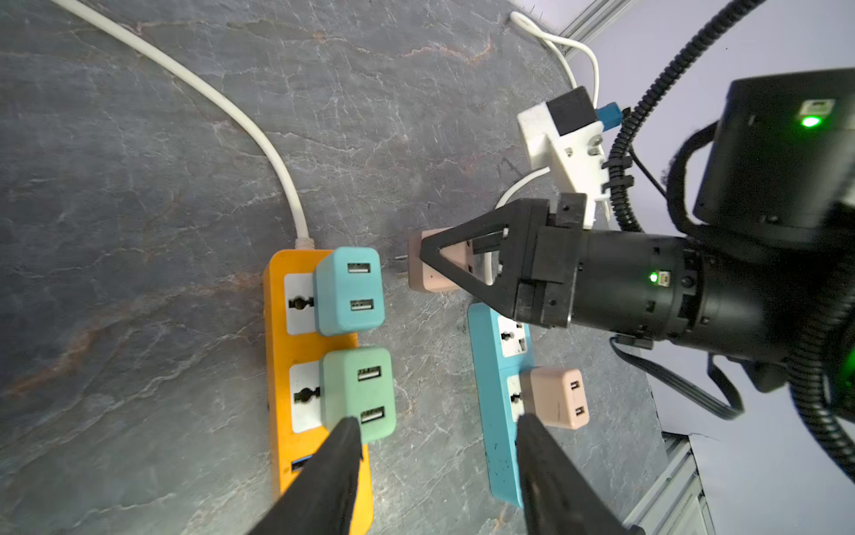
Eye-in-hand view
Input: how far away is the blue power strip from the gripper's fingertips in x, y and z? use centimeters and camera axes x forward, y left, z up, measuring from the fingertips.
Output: (16.5, -5.6, -3.4)
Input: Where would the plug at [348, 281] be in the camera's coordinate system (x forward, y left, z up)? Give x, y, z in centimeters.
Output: (15.3, 4.3, -0.9)
